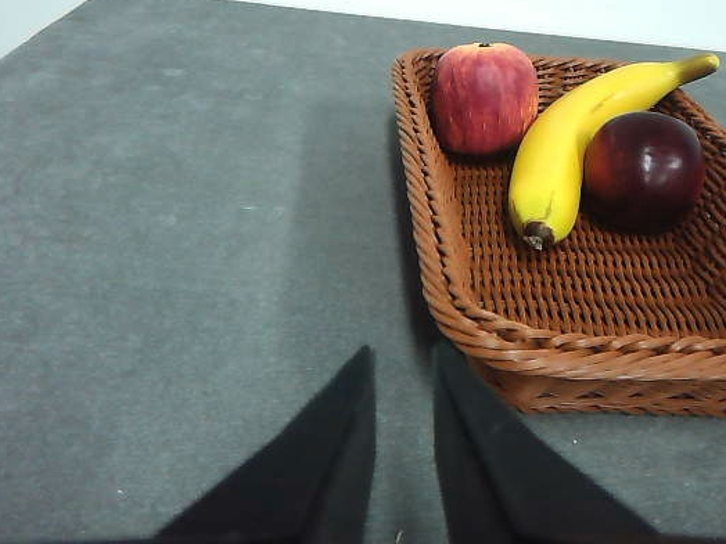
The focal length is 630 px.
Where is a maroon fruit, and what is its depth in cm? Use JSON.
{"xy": [644, 168], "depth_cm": 33.4}
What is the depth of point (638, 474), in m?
0.242
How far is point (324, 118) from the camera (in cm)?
46.9
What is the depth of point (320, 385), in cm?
25.8
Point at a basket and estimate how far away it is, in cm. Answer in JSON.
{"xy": [464, 295], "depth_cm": 22.5}
